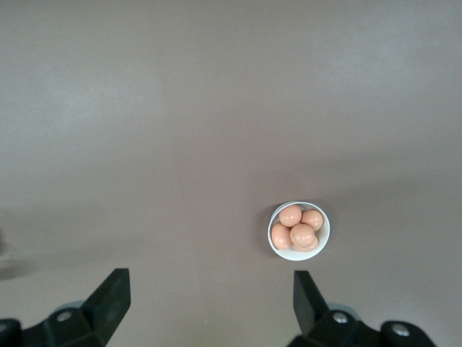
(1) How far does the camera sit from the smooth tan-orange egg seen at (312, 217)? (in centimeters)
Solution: Approximately 52.2 cm.
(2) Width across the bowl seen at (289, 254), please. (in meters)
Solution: Probably around 0.116 m.
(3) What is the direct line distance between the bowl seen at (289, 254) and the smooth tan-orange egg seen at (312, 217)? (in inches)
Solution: Just about 3.3 in.
